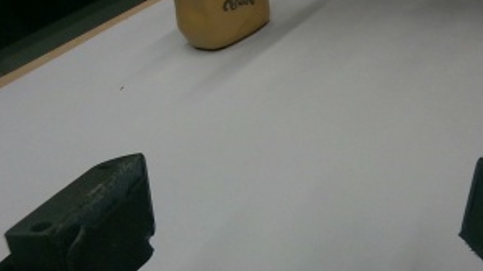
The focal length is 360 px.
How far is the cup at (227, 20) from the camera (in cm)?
31.3
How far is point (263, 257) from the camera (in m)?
0.155
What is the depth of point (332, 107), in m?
0.222
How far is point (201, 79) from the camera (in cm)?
28.0
